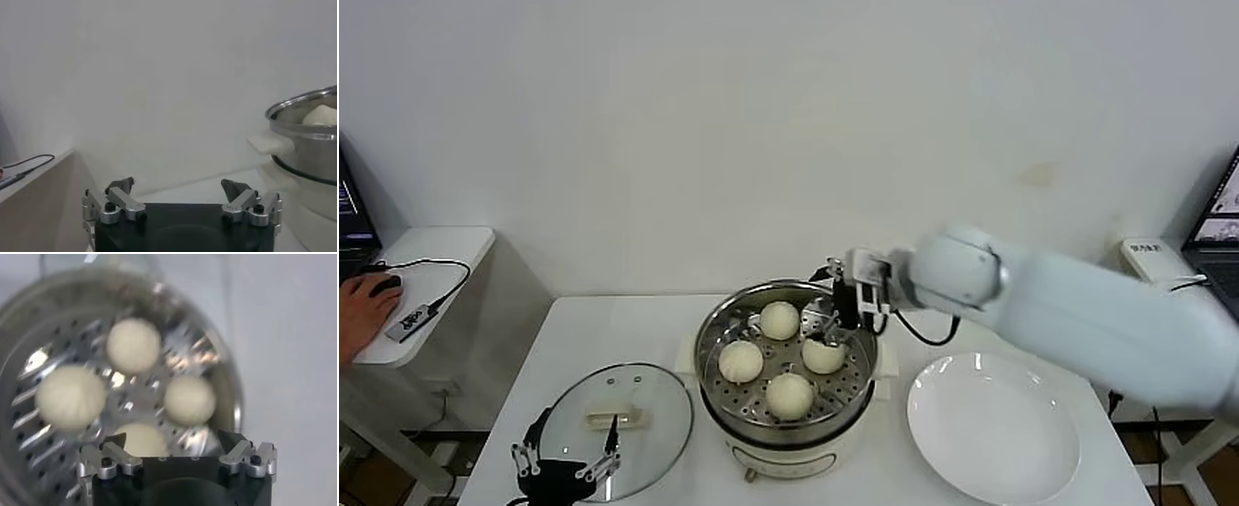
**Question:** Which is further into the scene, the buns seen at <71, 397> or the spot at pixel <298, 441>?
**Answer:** The spot at pixel <298, 441>

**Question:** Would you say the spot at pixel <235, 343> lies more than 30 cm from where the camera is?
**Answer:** Yes

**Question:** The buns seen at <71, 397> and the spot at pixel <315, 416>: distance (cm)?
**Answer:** 40.3 cm

